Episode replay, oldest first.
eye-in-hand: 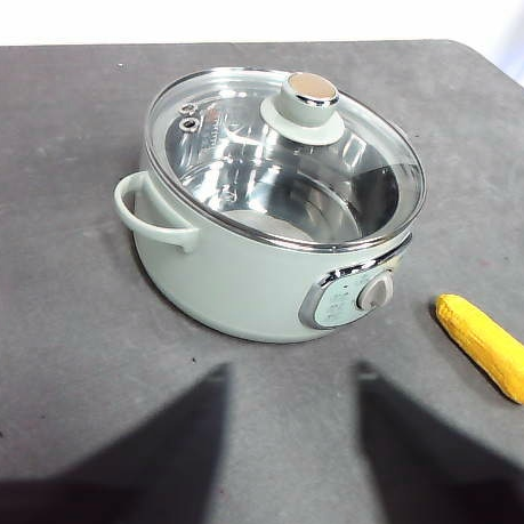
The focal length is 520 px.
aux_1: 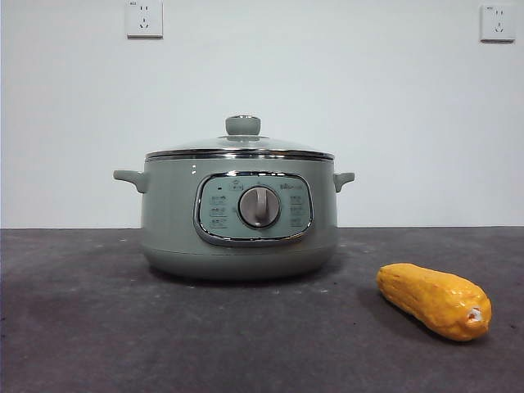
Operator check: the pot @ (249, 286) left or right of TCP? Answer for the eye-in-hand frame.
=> left
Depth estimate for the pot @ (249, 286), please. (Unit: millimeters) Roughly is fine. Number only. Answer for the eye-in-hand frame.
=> 388
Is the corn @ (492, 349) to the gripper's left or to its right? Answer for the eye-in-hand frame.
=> right
